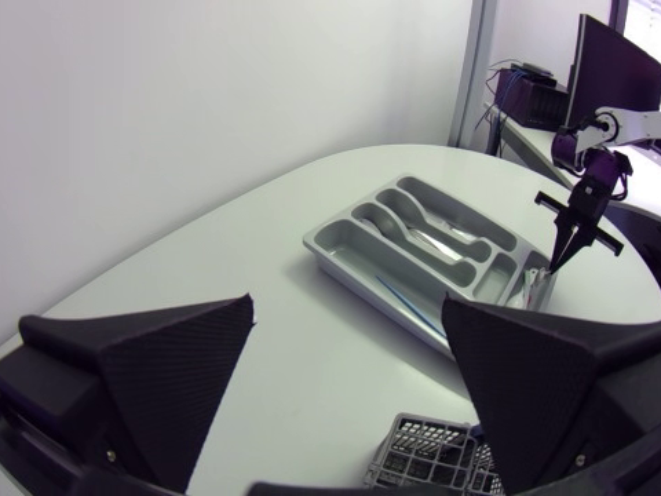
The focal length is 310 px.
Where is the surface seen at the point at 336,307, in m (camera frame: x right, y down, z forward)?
(0.008, 0.086, 0.441)

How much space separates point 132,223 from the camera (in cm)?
49.2

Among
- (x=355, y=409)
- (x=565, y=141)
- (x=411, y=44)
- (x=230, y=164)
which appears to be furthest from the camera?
(x=411, y=44)

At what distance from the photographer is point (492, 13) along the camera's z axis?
0.56m

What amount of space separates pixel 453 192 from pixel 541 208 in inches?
9.29

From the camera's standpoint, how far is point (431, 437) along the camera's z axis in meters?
0.22

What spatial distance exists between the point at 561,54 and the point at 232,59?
192.5 centimetres

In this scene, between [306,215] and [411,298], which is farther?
[306,215]

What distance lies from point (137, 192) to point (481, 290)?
0.60m

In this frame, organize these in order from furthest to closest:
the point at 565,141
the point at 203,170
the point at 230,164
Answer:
the point at 230,164 → the point at 203,170 → the point at 565,141

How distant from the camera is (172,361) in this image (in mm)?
62

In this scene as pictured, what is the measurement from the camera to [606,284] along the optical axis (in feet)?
1.46

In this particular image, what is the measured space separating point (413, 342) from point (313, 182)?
1.374 feet

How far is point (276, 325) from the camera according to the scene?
41.8 cm

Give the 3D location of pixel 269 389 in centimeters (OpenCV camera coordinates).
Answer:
(-7.6, 17.4, 35.1)

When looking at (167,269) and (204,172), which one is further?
(204,172)

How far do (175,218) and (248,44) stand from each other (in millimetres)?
360

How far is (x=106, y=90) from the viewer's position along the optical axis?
13.14 inches

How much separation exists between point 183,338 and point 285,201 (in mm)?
571

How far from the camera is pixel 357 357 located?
38.5 centimetres

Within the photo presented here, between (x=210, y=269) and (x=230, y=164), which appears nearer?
(x=210, y=269)

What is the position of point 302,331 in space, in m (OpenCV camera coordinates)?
(-0.039, 0.113, 0.413)

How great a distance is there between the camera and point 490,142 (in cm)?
127.6
